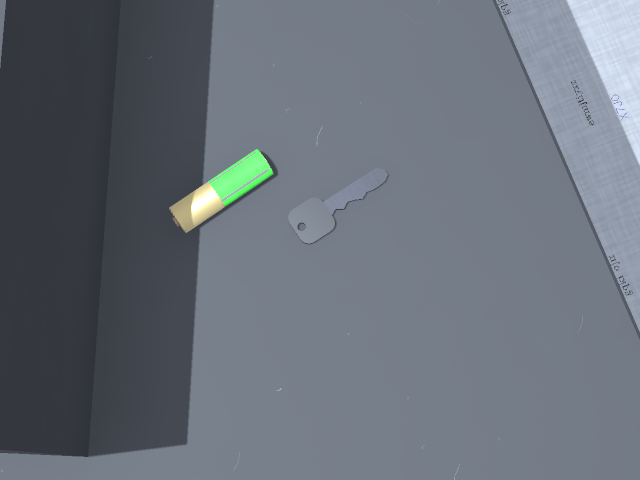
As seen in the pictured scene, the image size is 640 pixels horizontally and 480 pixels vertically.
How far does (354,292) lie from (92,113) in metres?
0.15

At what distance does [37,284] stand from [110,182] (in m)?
0.15

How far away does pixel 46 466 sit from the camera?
656 millimetres

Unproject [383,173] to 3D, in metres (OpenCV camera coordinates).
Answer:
(0.030, -0.031, 0.675)

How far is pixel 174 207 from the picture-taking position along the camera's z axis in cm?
66.3

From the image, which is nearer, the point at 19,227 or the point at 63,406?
the point at 19,227

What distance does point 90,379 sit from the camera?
65.4cm

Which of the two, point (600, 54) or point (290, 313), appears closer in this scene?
point (290, 313)

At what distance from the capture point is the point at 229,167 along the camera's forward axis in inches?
26.32

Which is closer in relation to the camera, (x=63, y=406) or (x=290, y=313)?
(x=63, y=406)

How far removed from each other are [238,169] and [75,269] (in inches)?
3.91

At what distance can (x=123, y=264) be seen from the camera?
26.43 inches

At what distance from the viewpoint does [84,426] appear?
2.112ft

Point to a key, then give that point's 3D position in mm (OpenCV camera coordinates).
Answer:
[324,211], at (2, -13, 672)

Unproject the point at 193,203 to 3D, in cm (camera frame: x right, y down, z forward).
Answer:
(-5.9, -1.7, 66.1)

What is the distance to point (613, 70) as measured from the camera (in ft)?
5.28

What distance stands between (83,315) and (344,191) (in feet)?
0.45

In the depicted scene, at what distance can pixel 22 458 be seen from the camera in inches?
25.87
